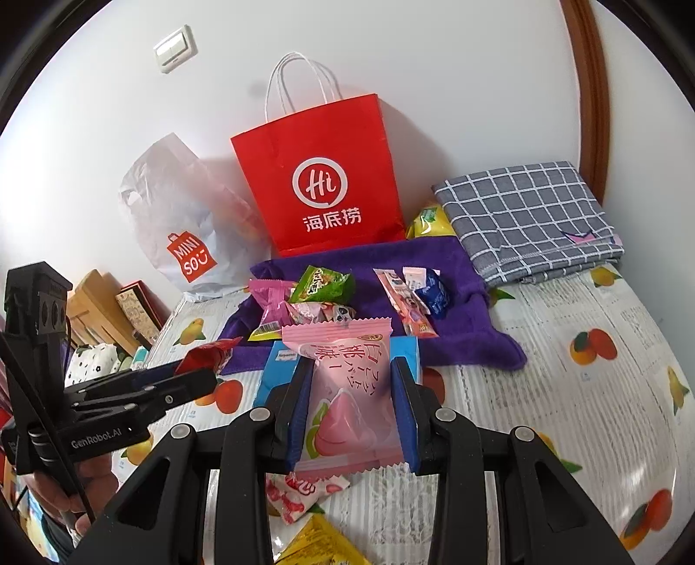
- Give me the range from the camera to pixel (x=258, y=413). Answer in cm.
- 7.8 cm or so.
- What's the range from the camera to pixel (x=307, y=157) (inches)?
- Somewhere near 13.8 in.
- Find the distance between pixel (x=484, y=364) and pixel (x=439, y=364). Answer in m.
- Looks like 0.051 m.
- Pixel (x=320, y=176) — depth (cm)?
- About 37.0 cm.
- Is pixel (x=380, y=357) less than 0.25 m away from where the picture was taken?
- Yes
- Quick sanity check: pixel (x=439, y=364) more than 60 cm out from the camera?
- No
